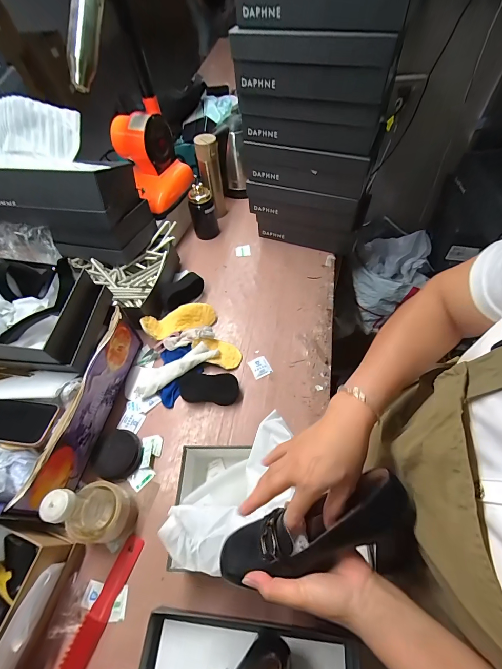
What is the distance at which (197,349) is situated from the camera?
708 mm

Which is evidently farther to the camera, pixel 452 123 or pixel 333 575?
pixel 452 123

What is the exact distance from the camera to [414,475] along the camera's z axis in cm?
30.3

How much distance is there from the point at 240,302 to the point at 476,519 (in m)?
0.681

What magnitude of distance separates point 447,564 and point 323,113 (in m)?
0.734

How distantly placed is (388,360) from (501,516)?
18.2cm

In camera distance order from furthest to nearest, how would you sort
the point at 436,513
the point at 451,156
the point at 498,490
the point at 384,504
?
the point at 451,156 > the point at 384,504 > the point at 436,513 > the point at 498,490

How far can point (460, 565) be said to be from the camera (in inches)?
9.01

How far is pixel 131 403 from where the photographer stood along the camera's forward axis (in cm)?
67.2

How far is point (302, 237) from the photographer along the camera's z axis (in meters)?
0.871

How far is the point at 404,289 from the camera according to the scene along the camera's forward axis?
920mm

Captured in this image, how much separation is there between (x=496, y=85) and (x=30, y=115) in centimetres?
112.3

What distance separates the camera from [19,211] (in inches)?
26.77

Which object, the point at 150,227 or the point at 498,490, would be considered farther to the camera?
the point at 150,227

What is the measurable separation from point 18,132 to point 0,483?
2.135ft

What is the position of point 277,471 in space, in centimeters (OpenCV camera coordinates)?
(3.0, 15.8, 34.5)

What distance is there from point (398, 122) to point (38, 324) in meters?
1.020

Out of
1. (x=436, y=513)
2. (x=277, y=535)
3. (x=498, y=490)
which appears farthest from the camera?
(x=277, y=535)

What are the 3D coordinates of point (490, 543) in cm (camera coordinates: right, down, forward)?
(16.7, 14.5, 20.7)

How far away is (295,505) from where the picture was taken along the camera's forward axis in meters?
0.315

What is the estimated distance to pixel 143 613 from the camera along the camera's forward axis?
48.5cm

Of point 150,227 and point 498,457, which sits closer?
point 498,457

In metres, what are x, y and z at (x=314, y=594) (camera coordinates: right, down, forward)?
(0.063, 0.259, 0.297)
